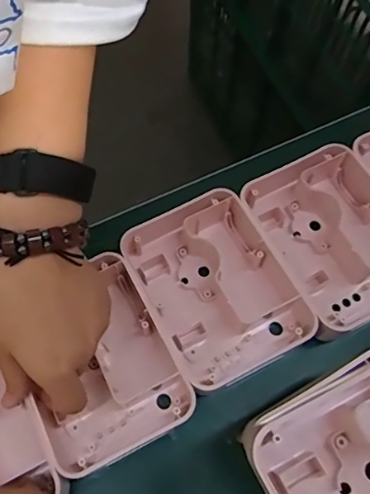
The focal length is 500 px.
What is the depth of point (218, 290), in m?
0.350
